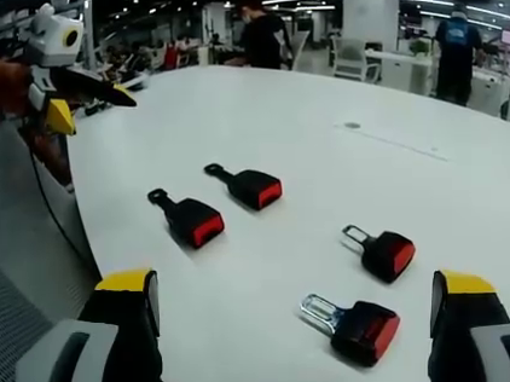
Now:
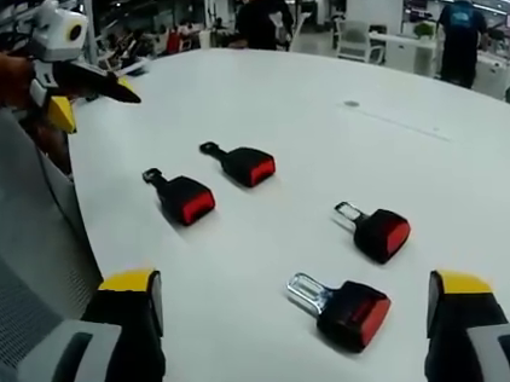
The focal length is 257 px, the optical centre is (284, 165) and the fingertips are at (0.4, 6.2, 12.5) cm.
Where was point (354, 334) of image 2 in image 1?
[367, 350]
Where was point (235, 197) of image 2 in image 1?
[243, 220]
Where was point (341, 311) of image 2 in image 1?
[354, 329]
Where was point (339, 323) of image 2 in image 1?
[352, 340]
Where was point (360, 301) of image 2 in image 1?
[372, 320]
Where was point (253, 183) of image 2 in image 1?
[260, 206]
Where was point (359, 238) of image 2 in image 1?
[367, 260]
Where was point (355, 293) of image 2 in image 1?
[367, 312]
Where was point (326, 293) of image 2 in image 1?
[339, 312]
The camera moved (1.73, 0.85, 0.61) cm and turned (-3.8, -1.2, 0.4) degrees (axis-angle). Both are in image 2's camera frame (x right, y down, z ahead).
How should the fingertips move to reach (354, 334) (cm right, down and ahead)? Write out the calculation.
Same point in image 1: (367, 350)
Lens distortion: too large to triangulate
Depth by eye ≈ 15.3 cm
Right of the camera ≈ 5.1 cm
Down from the camera ≈ 12.3 cm
Offset = (right, down, depth) − fingertips = (5.1, 12.3, 15.3) − (0.4, 6.2, 12.5) = (4.7, 6.1, 2.8) cm
If I closed now, would that point be between the fingertips? no
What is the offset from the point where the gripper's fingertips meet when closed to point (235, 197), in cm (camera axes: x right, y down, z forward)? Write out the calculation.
Same point in image 1: (243, 220)
Lens distortion: small
Corrected for the turn = (243, 220) rotated by (3.8, 1.2, -0.4) degrees = (249, 203)
Parallax in x = 249 − 235 = 14 px
Pixels from centre = 249 − 284 = -35 px
Depth = (focal length × move right − pixels from centre × move ahead) / parallax = (257 × 1.73 − (-35) × 0.61) / 14 = (444.61 − (-21.35)) / 14 = 465.96 / 14 = 33.3 cm
Right of the camera ≈ -6.6 cm
Down from the camera ≈ 4.2 cm
Offset = (right, down, depth) − fingertips = (-6.6, 4.2, 33.3) − (0.4, 6.2, 12.5) = (-7.0, -2.0, 20.8) cm
If I closed now, would that point be between the fingertips? no
